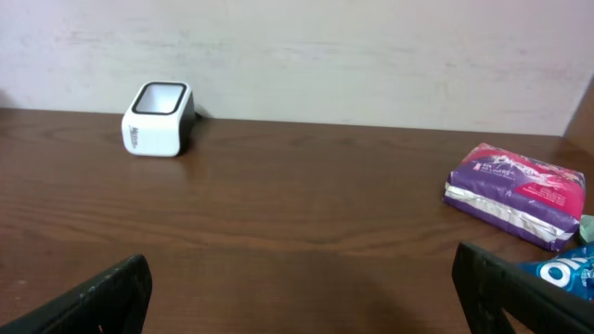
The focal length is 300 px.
Looking at the image, how far left or right of the fingertips is the blue Oreo pack seen at column 560, row 272? Report lengths in meters.
Answer:
0.238 m to the right
Determine whether the purple-pink packet seen at column 513, row 194 is within 0.2 m of the end-effector fingertips.
Answer:
no
How much reach is still needed along the approach axis to get level with the blue Oreo pack seen at column 560, row 272? Report lengths in meters.
Answer:
0.135 m
